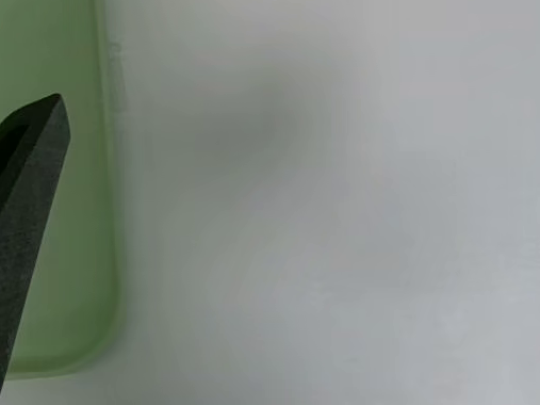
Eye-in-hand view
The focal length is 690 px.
1. I'd like to know the distance between point (505, 35) and point (327, 370).
1. 3.6 inches
2. 2.0 inches
3. 6.5 inches
3
2. Tell me the distance from the viewpoint to point (9, 79).
1. 34.6 inches
2. 58.4 inches
3. 20.5 inches
4. 12.1 inches
4
3. depth of point (327, 370)
1. 11.8 inches
2. 5.4 inches
3. 2.5 inches
1
4. How far into the scene is point (505, 35), counting from the camera?
1. 8.2 inches
2. 11.8 inches
3. 16.9 inches
4. 5.7 inches
2
